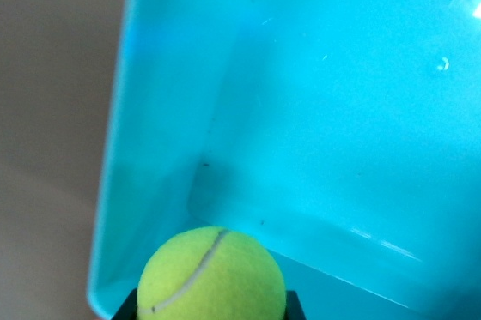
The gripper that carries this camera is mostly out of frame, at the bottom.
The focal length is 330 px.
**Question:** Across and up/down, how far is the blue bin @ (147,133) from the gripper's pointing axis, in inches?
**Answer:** Go 1.3 inches to the left and 3.3 inches up.

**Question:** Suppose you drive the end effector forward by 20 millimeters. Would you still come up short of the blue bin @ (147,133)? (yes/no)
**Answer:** no

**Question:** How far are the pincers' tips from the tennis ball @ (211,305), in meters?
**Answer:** Roughly 0.050 meters.

